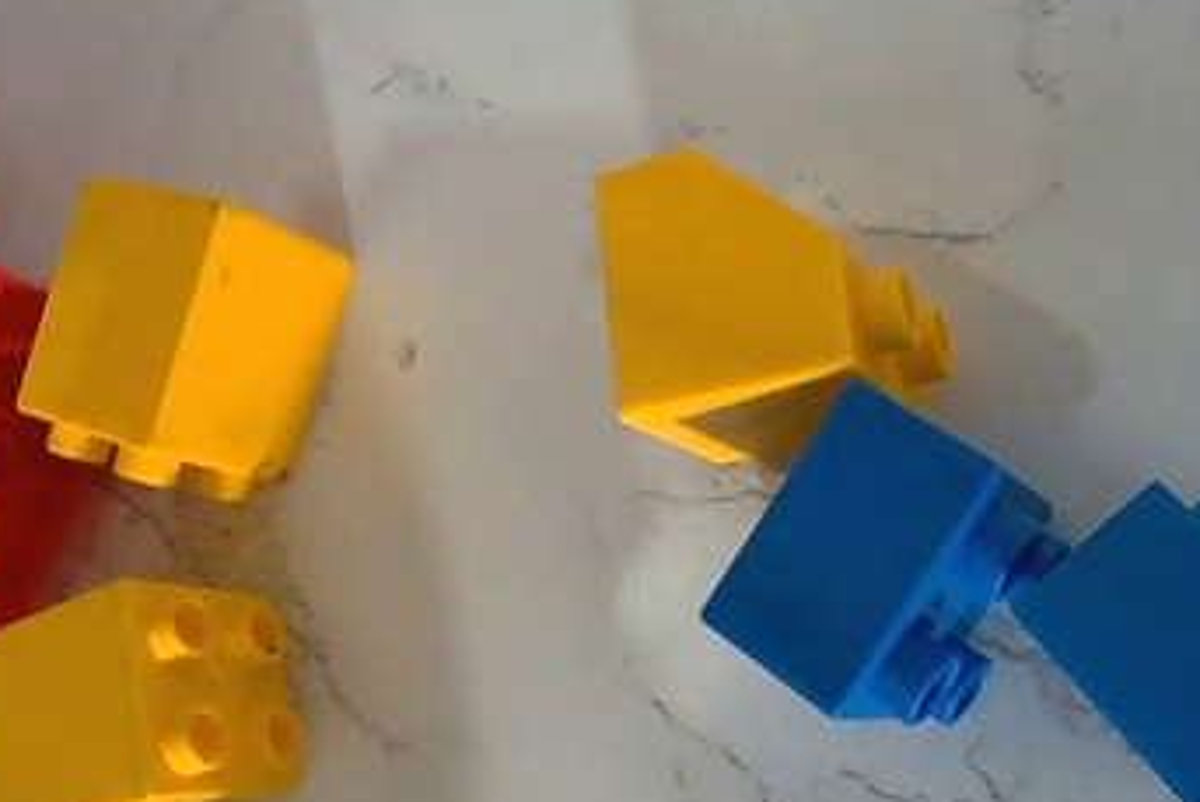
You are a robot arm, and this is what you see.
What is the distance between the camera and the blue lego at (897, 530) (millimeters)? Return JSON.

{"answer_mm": 142}

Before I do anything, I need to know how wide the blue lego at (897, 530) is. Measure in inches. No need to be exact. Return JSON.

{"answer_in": 1}

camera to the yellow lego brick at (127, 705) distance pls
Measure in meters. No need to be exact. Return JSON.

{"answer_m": 0.19}

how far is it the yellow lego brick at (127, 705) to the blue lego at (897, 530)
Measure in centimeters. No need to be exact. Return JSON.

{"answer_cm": 11}

